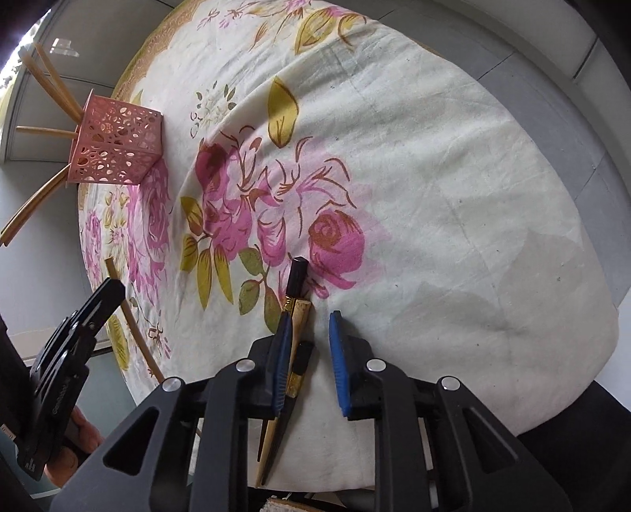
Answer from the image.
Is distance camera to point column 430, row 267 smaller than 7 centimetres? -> No
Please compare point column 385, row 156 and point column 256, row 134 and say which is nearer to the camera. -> Point column 385, row 156
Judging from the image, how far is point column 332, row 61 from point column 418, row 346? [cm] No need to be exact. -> 17 centimetres
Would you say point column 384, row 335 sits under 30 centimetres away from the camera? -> Yes
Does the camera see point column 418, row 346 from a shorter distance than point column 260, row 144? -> Yes
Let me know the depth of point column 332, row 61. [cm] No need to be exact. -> 11 centimetres
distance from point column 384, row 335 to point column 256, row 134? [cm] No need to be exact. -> 14 centimetres
